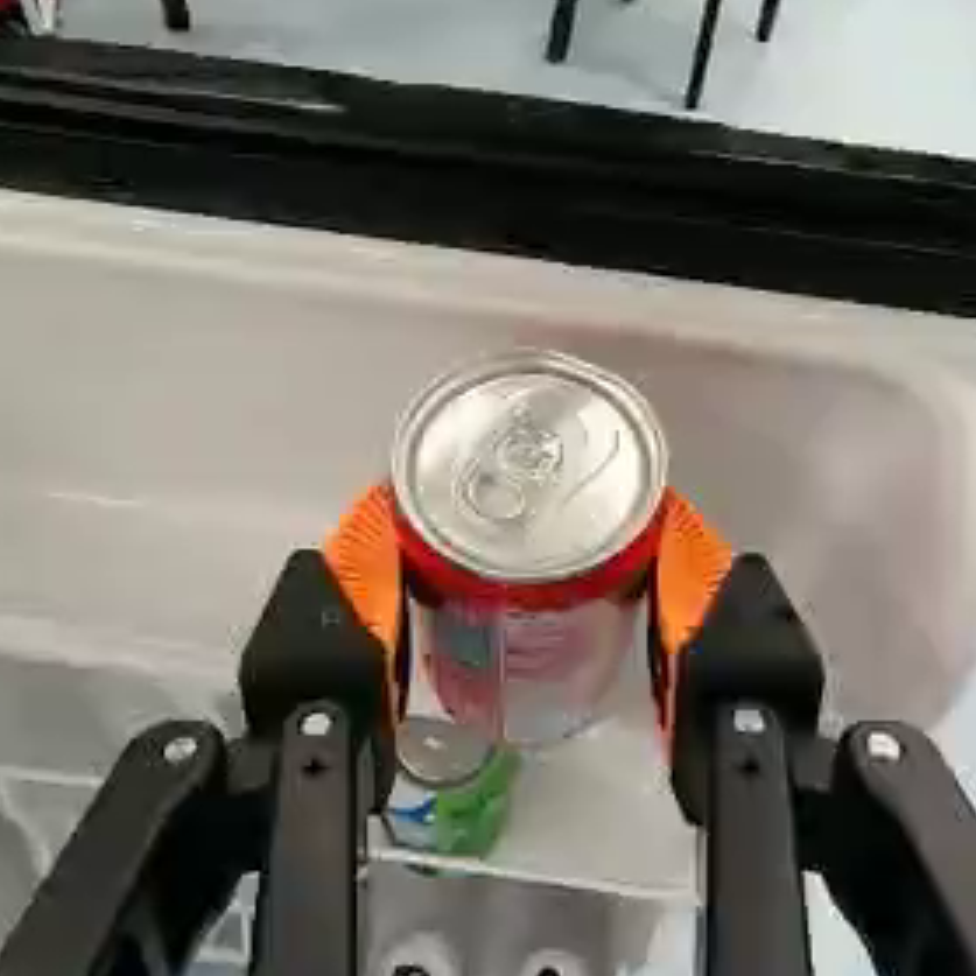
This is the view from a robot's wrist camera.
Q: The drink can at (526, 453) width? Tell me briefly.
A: The real-world width of the drink can at (526, 453) is close to 4.8 centimeters.
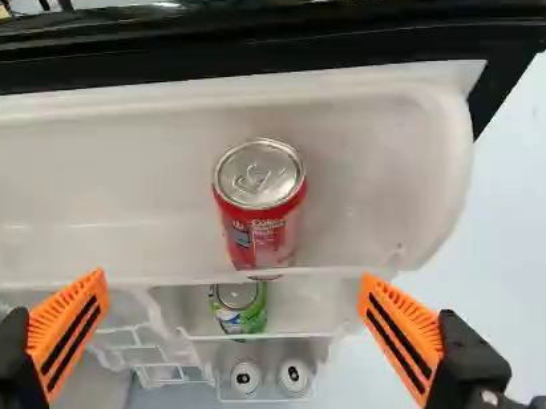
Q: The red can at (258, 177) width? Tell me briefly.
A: The real-world width of the red can at (258, 177) is close to 4.6 centimeters.
